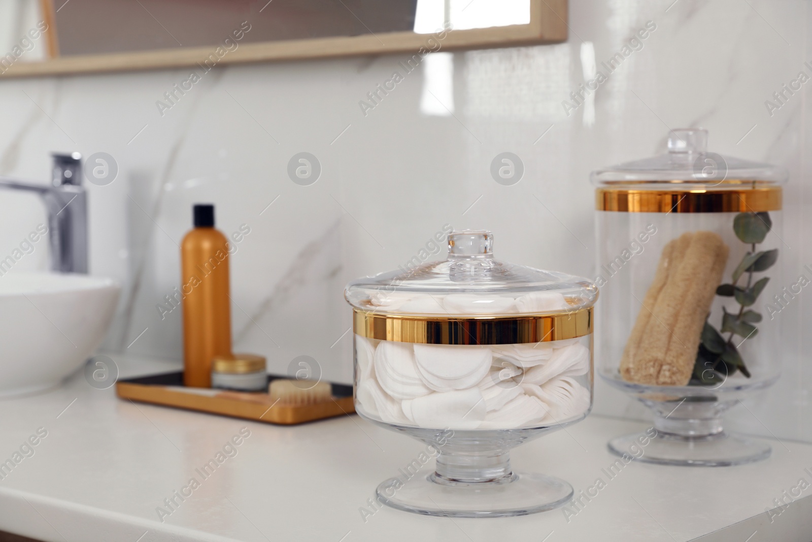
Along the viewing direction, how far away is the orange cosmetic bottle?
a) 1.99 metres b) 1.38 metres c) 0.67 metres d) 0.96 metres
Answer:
b)
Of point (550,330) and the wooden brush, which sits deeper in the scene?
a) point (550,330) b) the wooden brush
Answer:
b)
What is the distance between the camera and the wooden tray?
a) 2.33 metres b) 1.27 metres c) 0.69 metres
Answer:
b)
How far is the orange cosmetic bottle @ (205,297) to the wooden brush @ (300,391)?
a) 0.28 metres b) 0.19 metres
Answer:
b)
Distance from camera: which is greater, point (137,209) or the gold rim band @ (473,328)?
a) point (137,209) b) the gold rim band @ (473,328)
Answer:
a)
